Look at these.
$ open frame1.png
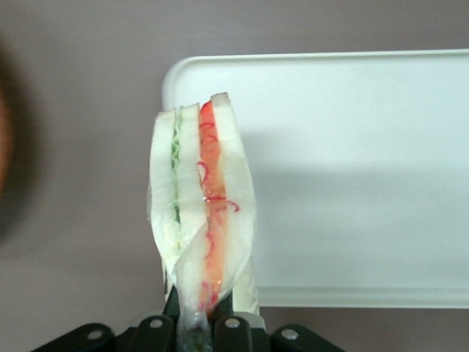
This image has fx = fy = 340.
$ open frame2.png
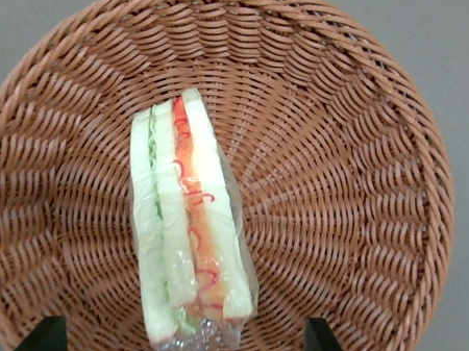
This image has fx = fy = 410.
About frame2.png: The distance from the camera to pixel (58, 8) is 11.1 inches.
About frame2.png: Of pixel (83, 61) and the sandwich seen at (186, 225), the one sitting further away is pixel (83, 61).
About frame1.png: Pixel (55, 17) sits 13.2 inches from the camera.
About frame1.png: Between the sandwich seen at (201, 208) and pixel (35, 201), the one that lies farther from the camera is pixel (35, 201).
